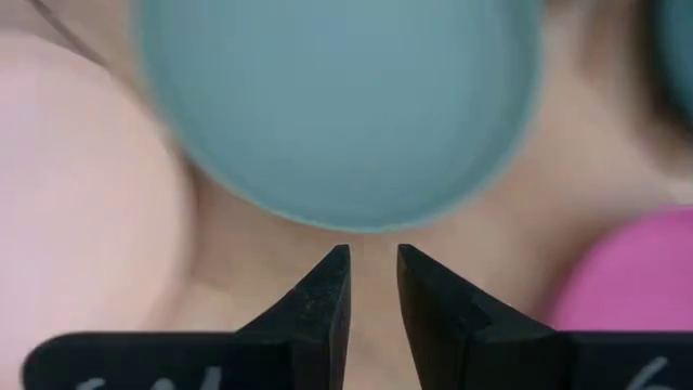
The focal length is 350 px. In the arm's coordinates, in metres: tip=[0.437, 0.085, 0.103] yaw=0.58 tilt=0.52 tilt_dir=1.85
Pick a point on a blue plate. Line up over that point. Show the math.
Blue plate: at (675, 26)
Going straight down, the gripper lands at: (334, 249)
Error right in the picture ≈ 0.252 m
Error up in the picture ≈ 0.166 m
Picture right, in the arm's axes = (cos(yaw), sin(yaw)) = (cos(0.58), sin(0.58)) = (0.836, 0.548)
Picture up, in the arm's axes = (-sin(yaw), cos(yaw)) = (-0.548, 0.836)
Move = error right * picture right + error up * picture up = 0.252 * (0.836, 0.548) + 0.166 * (-0.548, 0.836) = (0.120, 0.277) m
Goal = tip + move = (0.437, 0.085) + (0.120, 0.277) = (0.557, 0.362) m
Length of the move = sqrt(0.120^2 + 0.277^2) = 0.302 m
Lined up to begin with (within 0.02 m)? 0.302 >= 0.02, so no
